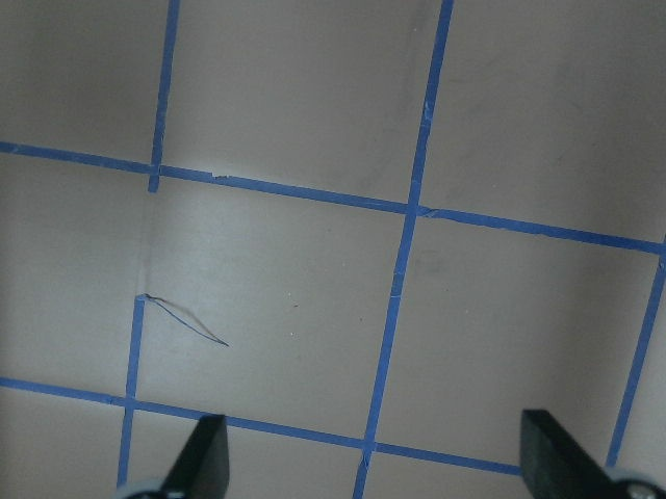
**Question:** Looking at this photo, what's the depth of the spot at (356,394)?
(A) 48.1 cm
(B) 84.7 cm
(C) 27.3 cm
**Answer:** A

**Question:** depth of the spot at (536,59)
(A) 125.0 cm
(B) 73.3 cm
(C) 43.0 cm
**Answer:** C

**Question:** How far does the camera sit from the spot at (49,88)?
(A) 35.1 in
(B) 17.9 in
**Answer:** B

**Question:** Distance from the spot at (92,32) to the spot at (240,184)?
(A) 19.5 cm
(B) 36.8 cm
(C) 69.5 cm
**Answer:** A

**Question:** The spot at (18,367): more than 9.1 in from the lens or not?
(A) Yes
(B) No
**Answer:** A

